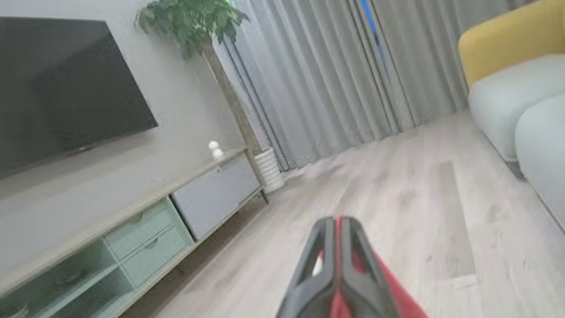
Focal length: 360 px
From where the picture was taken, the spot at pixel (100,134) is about 219.4 centimeters away.
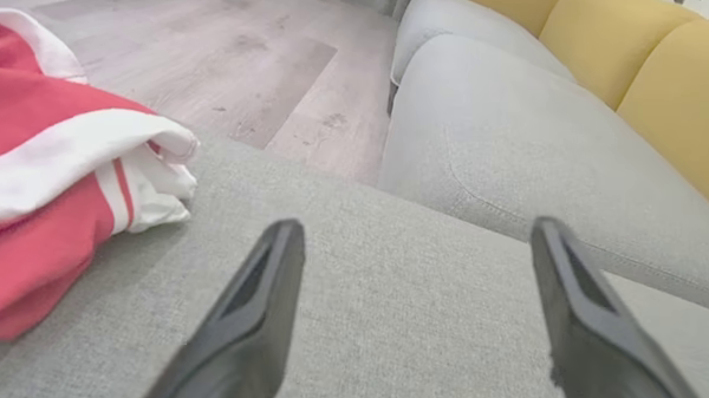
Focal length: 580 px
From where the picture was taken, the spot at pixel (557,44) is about 233.7 centimeters away.
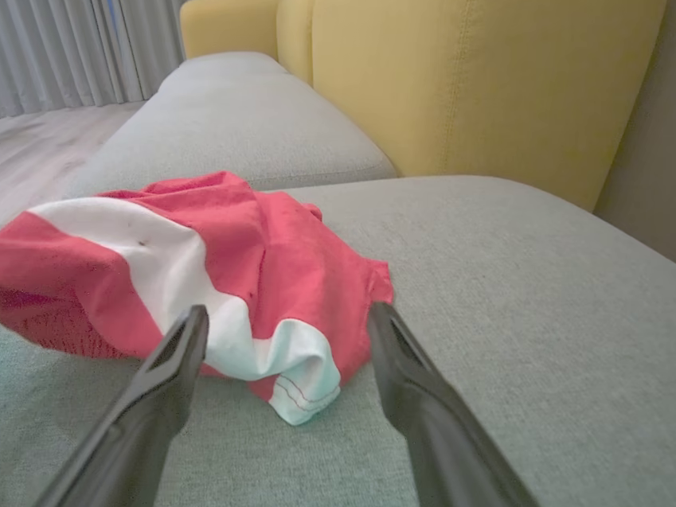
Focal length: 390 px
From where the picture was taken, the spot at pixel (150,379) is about 7.4 centimeters away.
